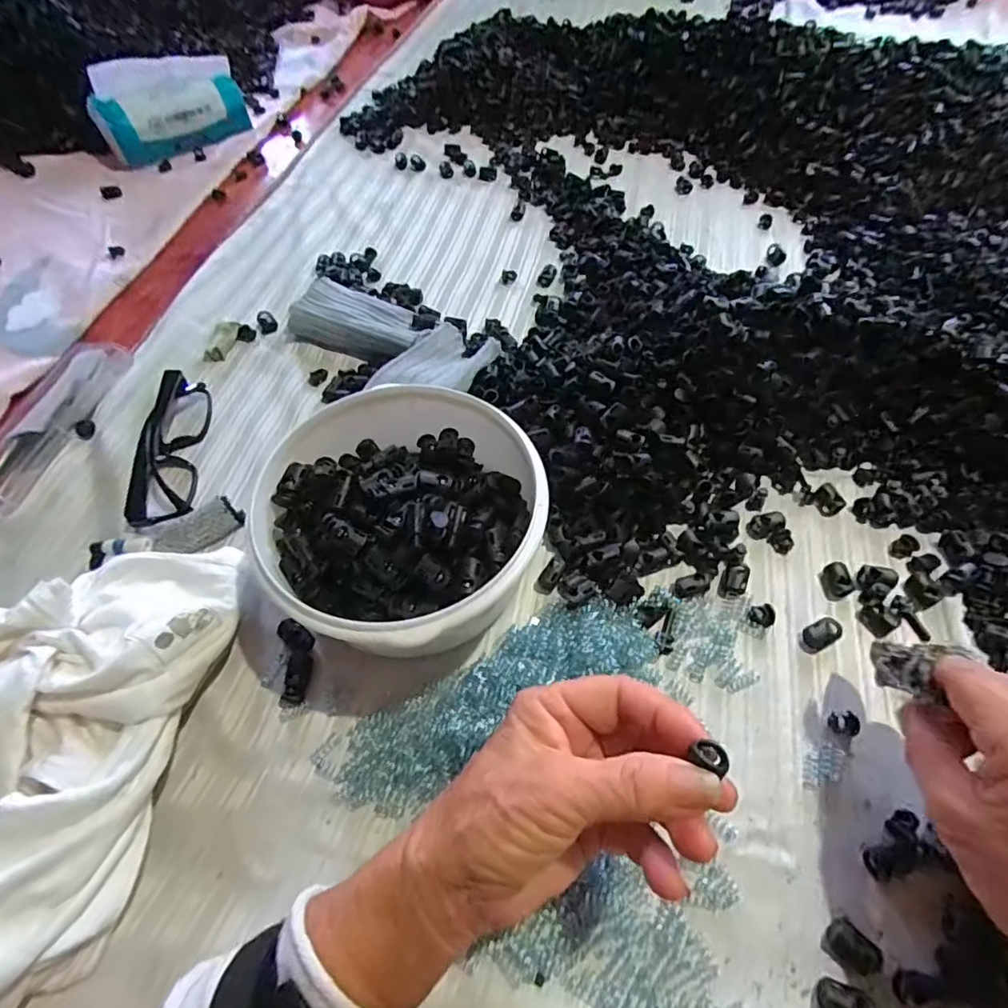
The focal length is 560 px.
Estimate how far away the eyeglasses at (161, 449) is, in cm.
42.2
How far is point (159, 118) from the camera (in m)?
0.65
